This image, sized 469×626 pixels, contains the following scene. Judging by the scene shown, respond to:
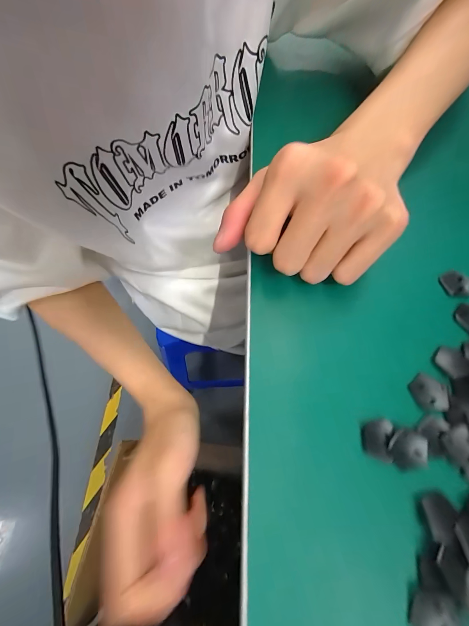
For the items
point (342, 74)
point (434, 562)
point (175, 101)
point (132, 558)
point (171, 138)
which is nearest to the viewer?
point (434, 562)

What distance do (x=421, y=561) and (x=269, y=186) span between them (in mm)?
180

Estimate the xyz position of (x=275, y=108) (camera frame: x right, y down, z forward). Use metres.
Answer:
(0.048, -0.244, 0.311)

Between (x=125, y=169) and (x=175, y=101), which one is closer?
(x=175, y=101)

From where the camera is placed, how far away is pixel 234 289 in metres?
0.344

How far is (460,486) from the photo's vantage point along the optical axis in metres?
0.126

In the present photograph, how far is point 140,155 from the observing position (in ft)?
0.687

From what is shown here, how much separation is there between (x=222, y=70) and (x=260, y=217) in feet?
0.523

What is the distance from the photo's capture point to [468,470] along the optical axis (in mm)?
128

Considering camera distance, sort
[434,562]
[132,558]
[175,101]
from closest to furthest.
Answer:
[434,562]
[132,558]
[175,101]

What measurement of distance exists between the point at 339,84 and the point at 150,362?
1.099 ft

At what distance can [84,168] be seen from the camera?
19.7 cm

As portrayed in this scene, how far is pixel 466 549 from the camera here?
0.366 ft

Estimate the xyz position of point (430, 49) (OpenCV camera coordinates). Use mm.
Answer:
(138, -187, 185)

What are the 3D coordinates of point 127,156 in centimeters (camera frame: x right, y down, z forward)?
(-8.4, -12.3, 20.5)

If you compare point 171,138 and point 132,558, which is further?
point 171,138

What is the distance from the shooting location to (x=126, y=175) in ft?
0.737

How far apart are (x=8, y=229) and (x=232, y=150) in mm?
208

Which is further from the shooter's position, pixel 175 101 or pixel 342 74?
pixel 342 74

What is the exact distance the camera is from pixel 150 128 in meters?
0.189

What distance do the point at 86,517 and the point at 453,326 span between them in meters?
0.945

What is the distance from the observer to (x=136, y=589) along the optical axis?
0.452 ft

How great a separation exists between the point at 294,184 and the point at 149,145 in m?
0.138
